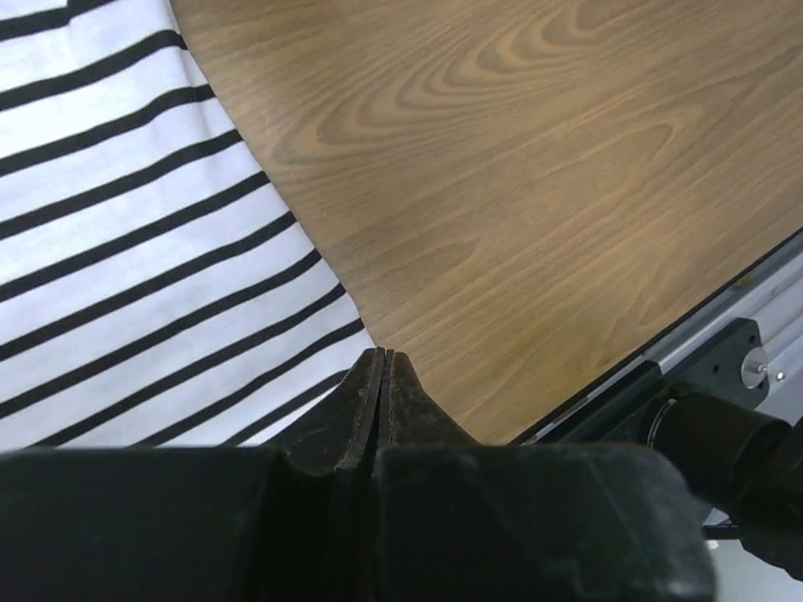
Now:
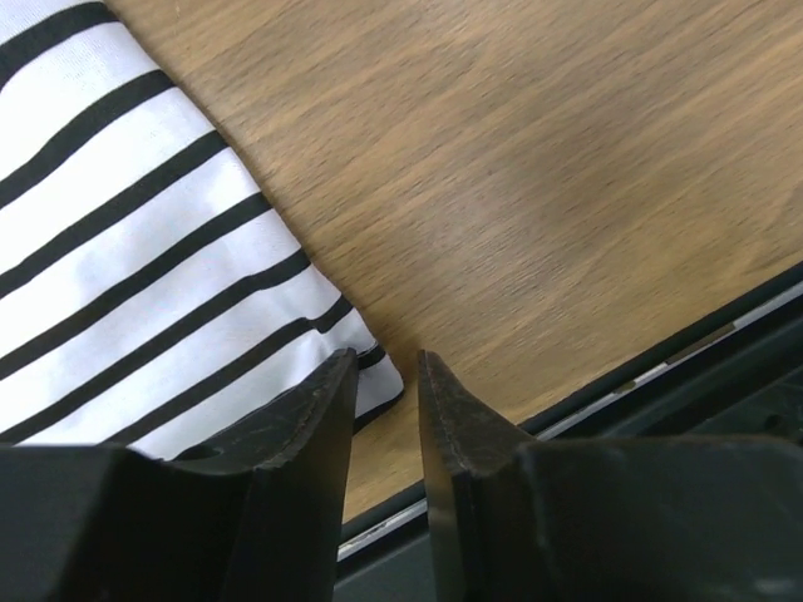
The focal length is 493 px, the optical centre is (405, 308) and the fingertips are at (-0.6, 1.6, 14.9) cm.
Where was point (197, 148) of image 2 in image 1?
[333, 293]
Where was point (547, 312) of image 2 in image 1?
[500, 391]
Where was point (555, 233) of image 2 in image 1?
[506, 344]
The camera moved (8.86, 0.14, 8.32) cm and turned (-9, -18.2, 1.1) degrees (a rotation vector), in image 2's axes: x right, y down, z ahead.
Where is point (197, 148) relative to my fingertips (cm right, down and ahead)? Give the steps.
In image 1: (333, 293)
Lens distortion: small
Corrected for the turn = (333, 293) rotated by (9, 18.2, -1.1) degrees = (490, 213)
Disparity in x = 490 - 197 = 293 px
Pixels from centre = 490 - 405 = 85 px
Depth = (focal length · move right - pixels from centre · move ahead) / disparity = (493 · 8.86 - 85 · 8.32) / 293 = (4367.98 - 707.2) / 293 = 3660.78 / 293 = 12.5 cm
Right of the camera = (x - centre x) · depth / focal length = (197 - 405) · 12.5 / 493 = -5.3 cm
Down from the camera = (y - centre y) · depth / focal length = (148 - 308) · 12.5 / 493 = -4.1 cm
Offset = (right, down, depth) - fingertips = (-5.3, -4.1, 12.5) - (-0.6, 1.6, 14.9) = (-4.7, -5.7, -2.4) cm
If I closed now, would that point be between the fingertips? no
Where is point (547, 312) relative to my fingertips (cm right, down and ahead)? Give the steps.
In image 1: (500, 391)
Lens distortion: small
Corrected for the turn = (500, 391) rotated by (9, 18.2, -1.1) degrees = (678, 314)
Disparity in x = 678 - 547 = 131 px
Pixels from centre = 678 - 405 = 273 px
Depth = (focal length · move right - pixels from centre · move ahead) / disparity = (493 · 8.86 - 273 · 8.32) / 131 = (4367.98 - 2271.36) / 131 = 2096.62 / 131 = 16.0 cm
Right of the camera = (x - centre x) · depth / focal length = (547 - 405) · 16.0 / 493 = 4.6 cm
Down from the camera = (y - centre y) · depth / focal length = (312 - 308) · 16.0 / 493 = 0.1 cm
Offset = (right, down, depth) - fingertips = (4.6, 0.1, 16.0) - (-0.6, 1.6, 14.9) = (5.2, -1.5, 1.1) cm
If I closed now, would that point be between the fingertips? no
